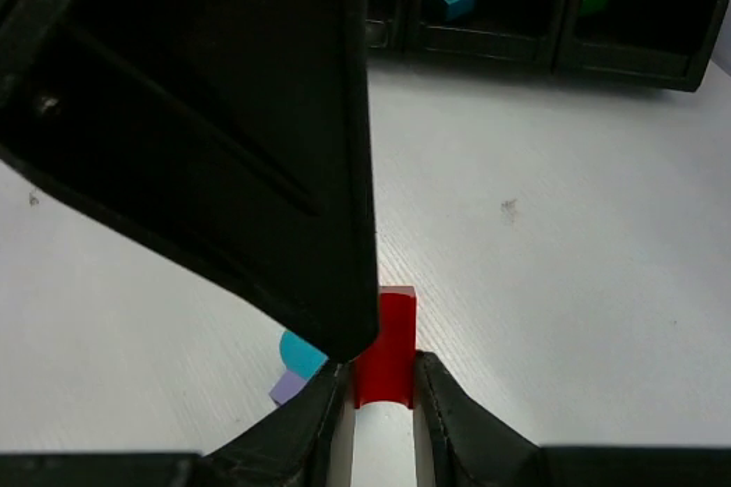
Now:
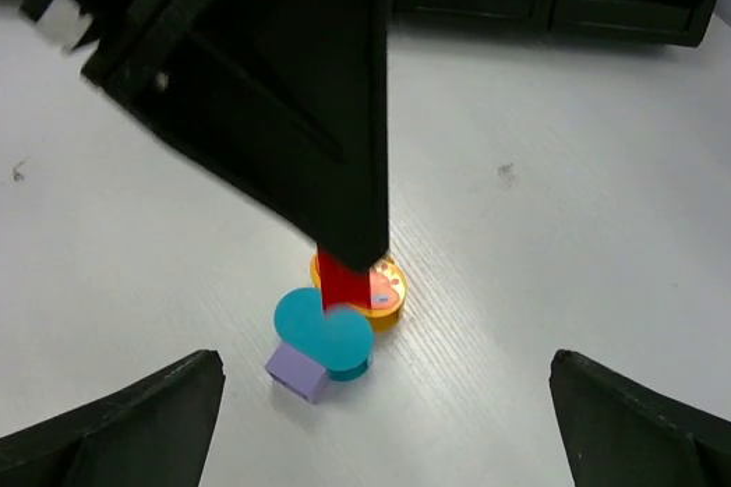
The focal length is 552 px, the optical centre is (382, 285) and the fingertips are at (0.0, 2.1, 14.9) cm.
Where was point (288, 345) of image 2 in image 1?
[292, 373]
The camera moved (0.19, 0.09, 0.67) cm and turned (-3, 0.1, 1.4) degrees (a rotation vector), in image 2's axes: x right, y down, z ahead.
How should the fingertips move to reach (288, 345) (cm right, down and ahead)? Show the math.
In image 1: (292, 373)
Lens distortion: small
Without the rotation = (292, 373) rotated by (3, -0.1, -1.4) degrees = (293, 346)
Disparity in x = 293 - 288 = 5 px, too small to triangulate
Depth: about 32.1 cm
Right of the camera = (x - centre x) * depth / focal length = (288 - 382) * 32.1 / 552 = -5.5 cm
Down from the camera = (y - centre y) * depth / focal length = (345 - 285) * 32.1 / 552 = 3.5 cm
Offset = (right, down, depth) - fingertips = (-5.5, 3.5, 32.1) - (0.0, 2.1, 14.9) = (-5.5, 1.4, 17.2) cm
If I closed now, would that point be between the fingertips? no
